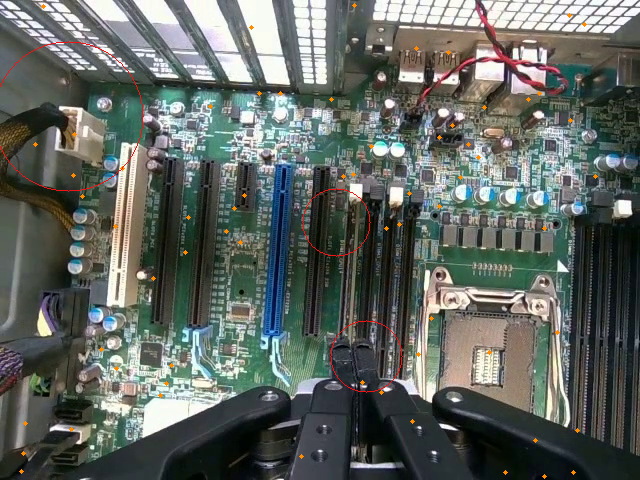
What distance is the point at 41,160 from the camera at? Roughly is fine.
about 8 inches
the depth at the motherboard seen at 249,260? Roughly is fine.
about 8 inches
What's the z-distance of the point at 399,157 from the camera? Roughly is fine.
about 8 inches
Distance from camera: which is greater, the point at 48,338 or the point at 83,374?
the point at 83,374
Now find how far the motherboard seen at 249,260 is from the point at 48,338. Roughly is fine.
about 4 inches
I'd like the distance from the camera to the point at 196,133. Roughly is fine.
about 9 inches
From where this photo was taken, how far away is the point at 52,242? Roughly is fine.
about 8 inches
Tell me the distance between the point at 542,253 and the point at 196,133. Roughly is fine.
about 8 inches
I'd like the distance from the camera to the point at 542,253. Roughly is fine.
about 8 inches
